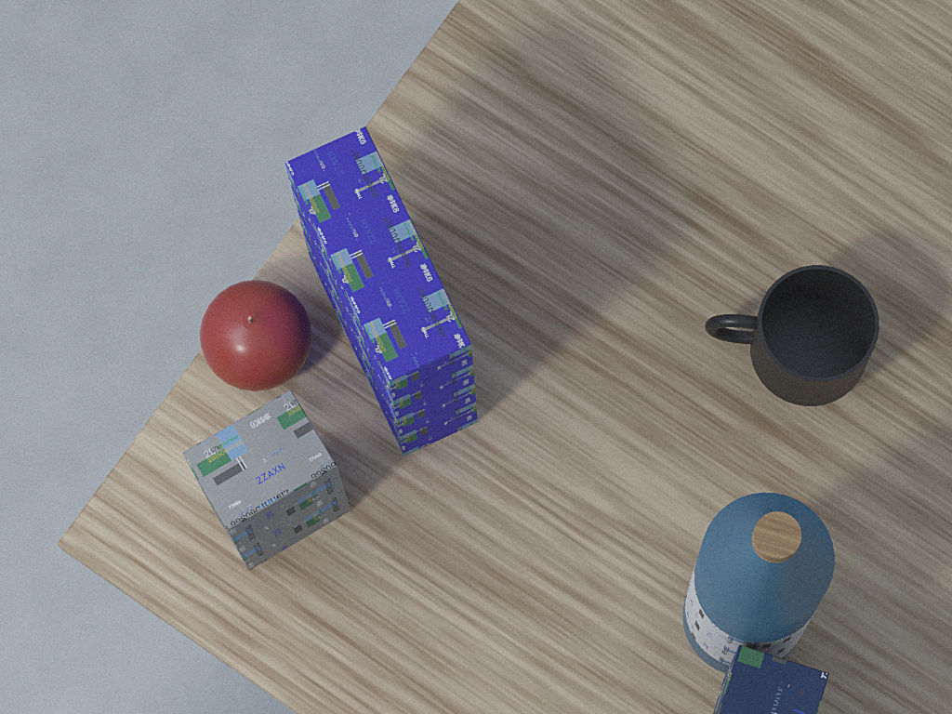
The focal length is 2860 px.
Q: Relative to the camera, is the spot at pixel (466, 452) farther off than the bottle @ (757, 578)? Answer yes or no.
A: yes
Q: distance from the mug @ (807, 335) to the bottle @ (757, 578)?
A: 1.2 feet
Q: Need depth of the spot at pixel (310, 327) from the camera.
A: 6.9 feet
